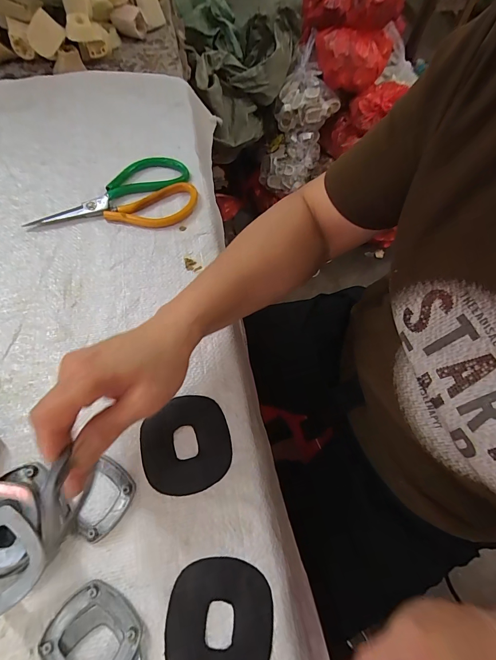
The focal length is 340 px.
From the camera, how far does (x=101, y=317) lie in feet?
1.145

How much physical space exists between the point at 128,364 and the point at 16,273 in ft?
0.810

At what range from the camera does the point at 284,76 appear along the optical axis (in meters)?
1.087

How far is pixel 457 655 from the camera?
0.201 metres

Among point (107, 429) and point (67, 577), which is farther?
point (67, 577)

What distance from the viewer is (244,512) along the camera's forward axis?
0.934 feet

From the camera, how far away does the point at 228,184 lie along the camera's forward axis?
1.280 metres

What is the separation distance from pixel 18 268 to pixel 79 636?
1.103 ft

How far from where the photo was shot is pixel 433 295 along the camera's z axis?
25.1 cm

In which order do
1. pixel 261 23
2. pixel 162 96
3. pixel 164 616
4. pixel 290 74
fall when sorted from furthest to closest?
1. pixel 290 74
2. pixel 261 23
3. pixel 162 96
4. pixel 164 616

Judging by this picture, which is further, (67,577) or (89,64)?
(89,64)

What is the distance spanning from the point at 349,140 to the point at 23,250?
3.570 ft

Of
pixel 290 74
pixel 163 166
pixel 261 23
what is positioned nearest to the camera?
pixel 163 166

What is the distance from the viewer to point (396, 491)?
37.7 centimetres

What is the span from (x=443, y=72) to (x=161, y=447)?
34.3 centimetres

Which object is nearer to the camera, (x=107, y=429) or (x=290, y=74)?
(x=107, y=429)

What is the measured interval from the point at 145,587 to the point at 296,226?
1.044ft

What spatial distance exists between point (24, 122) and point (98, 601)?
555 millimetres

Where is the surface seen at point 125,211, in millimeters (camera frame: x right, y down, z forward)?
(-144, -139, 397)

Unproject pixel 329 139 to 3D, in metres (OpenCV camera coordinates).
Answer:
(0.283, -0.666, 1.187)

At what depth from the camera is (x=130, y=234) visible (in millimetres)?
390

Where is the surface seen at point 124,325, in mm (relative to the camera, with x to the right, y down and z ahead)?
(-127, -5, 348)

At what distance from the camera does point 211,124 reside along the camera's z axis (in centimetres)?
55.3
